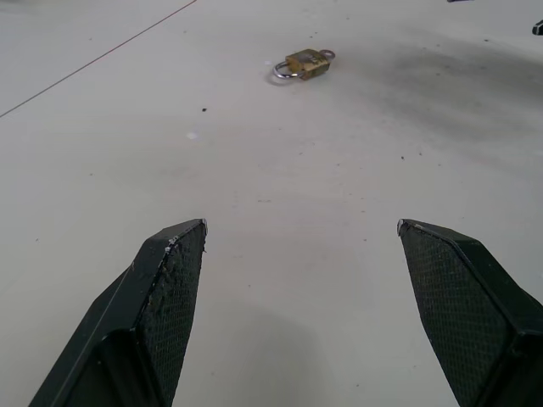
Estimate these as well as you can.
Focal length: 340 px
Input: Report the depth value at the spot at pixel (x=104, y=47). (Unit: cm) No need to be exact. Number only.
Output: 23
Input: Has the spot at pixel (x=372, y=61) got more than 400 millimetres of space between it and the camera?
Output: No
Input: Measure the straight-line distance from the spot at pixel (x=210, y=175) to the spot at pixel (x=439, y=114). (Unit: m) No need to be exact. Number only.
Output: 0.15
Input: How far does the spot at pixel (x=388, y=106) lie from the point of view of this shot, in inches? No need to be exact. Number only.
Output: 9
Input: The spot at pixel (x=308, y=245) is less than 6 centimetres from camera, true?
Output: No
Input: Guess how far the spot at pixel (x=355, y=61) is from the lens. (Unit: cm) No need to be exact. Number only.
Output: 24
